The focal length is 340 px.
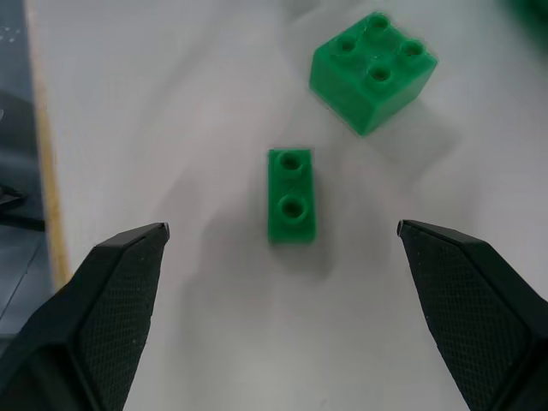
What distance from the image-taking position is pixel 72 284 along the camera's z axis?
64mm

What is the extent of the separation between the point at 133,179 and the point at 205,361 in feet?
0.236

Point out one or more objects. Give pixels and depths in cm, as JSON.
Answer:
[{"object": "small two-stud block", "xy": [291, 206], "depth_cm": 11.3}, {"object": "square four-stud block", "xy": [373, 71], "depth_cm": 12.0}]

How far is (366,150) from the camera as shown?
0.132 meters

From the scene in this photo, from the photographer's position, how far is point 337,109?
0.136m

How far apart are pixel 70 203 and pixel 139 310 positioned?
0.069 m

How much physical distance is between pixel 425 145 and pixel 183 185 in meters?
0.095

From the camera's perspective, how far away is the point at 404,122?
0.136m

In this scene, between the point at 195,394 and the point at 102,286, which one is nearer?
the point at 102,286

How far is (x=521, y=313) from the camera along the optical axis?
59 mm

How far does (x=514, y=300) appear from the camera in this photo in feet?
0.200

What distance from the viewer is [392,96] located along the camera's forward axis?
118mm

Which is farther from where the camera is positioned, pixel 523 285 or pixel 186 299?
pixel 186 299

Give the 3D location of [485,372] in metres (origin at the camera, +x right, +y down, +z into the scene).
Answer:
(0.042, 0.033, 0.065)

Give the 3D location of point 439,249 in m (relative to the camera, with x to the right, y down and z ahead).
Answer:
(0.041, 0.011, 0.081)

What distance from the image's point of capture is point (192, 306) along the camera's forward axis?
0.111 m

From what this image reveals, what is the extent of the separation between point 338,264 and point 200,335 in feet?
0.165

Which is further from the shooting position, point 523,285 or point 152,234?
point 152,234
